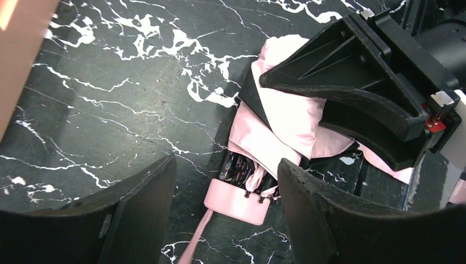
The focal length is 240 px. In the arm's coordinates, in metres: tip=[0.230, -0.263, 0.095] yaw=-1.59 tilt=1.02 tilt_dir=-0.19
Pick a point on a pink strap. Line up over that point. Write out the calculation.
Pink strap: at (188, 249)
Where the gripper would land: (202, 162)
Offset right in the picture ≈ -0.011 m
Offset up in the picture ≈ -0.079 m
Picture right, in the arm's axes = (cos(yaw), sin(yaw)) = (cos(-1.59), sin(-1.59)) = (-0.019, -1.000)
Picture up, in the arm's axes = (-sin(yaw), cos(yaw)) = (1.000, -0.019)
Move = offset right × picture right + offset up × picture up = -0.011 × (-0.019, -1.000) + (-0.079) × (1.000, -0.019) = (-0.079, 0.013) m
Target = tip + move = (0.230, -0.263) + (-0.079, 0.013) = (0.151, -0.250) m
Distance to move = √((-0.079)² + 0.013²) = 0.080 m
Lined up before moving (within 0.02 m)? 0.080 ≥ 0.02, so no
